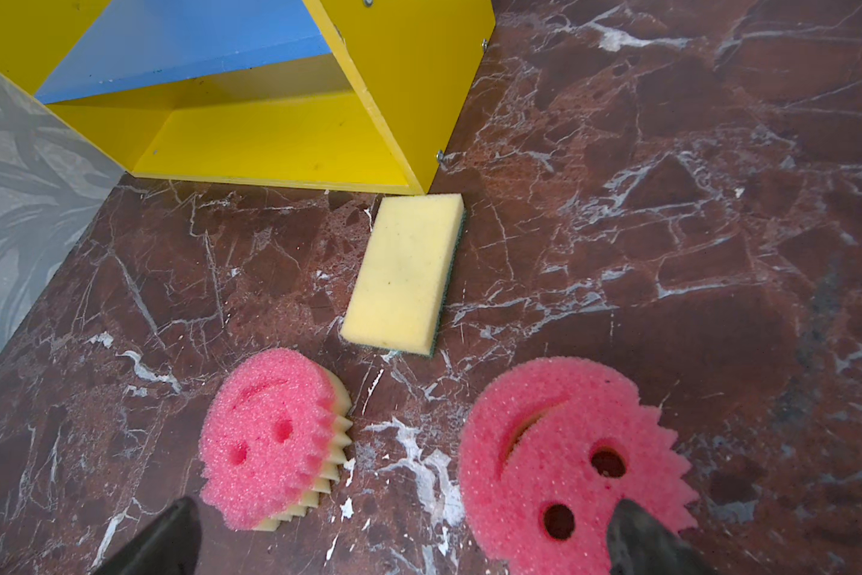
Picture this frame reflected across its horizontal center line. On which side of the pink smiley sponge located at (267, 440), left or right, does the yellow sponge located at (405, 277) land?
right

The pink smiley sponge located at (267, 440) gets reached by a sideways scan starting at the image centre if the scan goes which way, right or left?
left

